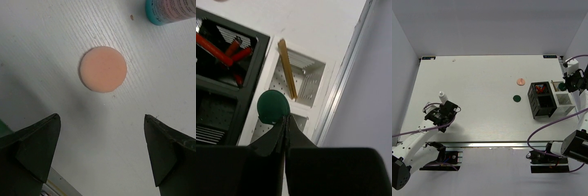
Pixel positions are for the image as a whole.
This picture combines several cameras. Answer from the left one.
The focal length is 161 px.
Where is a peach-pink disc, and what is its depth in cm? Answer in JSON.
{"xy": [103, 69], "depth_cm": 20.1}
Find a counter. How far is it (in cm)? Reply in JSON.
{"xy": [192, 85], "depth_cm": 25.6}
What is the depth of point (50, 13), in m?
0.176
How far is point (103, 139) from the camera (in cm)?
24.0
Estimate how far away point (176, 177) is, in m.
0.078
